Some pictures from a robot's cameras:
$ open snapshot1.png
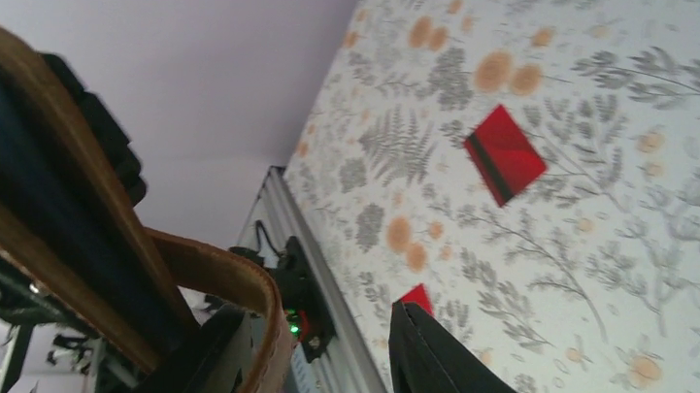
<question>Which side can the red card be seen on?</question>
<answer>right</answer>
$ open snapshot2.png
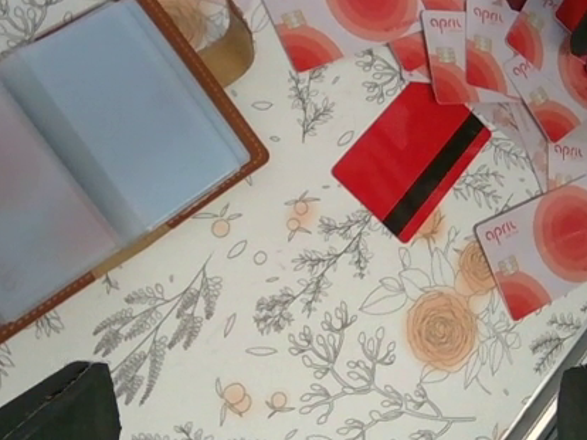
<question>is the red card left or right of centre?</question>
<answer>right</answer>
